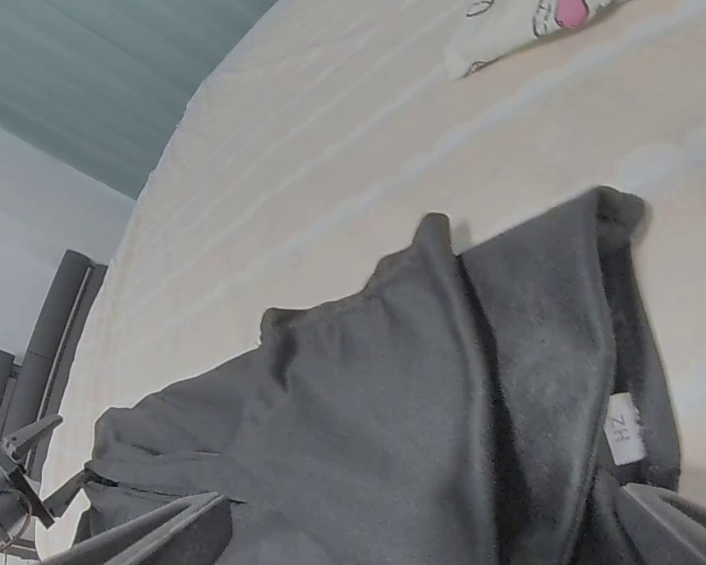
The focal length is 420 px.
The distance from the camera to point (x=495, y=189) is 184 millimeters.
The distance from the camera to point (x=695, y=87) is 124 millimeters.
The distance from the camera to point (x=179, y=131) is 1189 millimeters.
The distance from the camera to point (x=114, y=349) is 659 millimeters.
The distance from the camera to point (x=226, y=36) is 1543 millimeters.
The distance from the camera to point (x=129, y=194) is 2458 millimeters.
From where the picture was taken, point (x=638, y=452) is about 98 millimeters away.
